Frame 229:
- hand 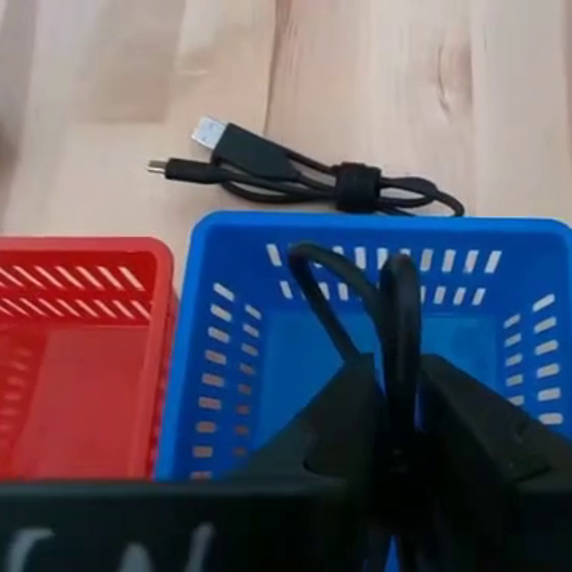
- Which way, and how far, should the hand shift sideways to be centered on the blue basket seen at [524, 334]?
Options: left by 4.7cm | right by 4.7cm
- right by 4.7cm
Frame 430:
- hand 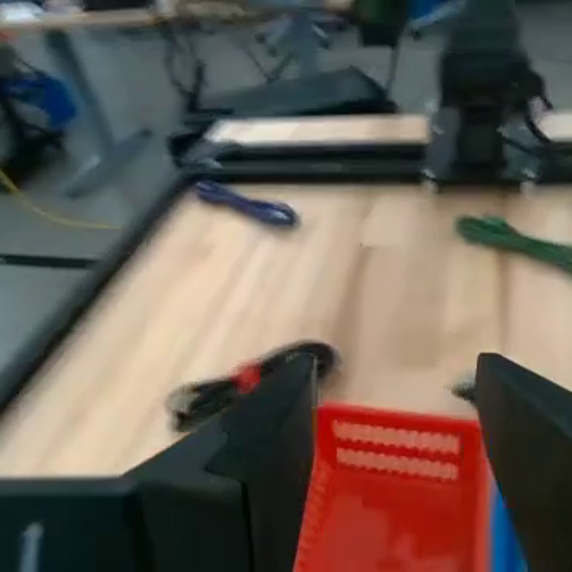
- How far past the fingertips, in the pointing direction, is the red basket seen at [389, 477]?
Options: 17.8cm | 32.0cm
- 17.8cm
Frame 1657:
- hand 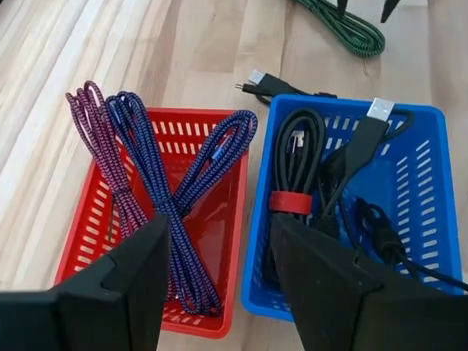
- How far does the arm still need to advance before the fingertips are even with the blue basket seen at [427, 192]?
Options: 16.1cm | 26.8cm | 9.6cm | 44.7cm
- 9.6cm
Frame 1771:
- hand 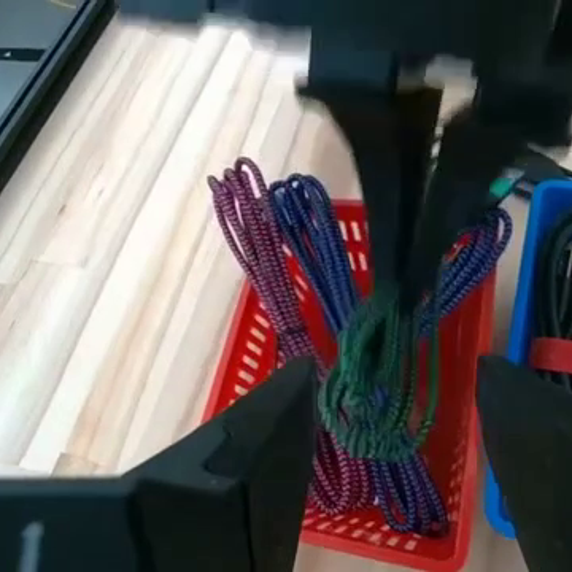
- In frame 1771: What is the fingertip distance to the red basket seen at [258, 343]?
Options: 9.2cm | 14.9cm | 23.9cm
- 14.9cm
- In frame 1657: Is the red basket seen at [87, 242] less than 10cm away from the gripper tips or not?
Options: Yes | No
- No
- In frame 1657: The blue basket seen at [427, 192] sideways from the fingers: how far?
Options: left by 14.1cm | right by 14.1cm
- right by 14.1cm
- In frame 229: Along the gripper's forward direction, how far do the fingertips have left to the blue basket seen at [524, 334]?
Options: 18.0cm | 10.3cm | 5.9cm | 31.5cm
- 5.9cm
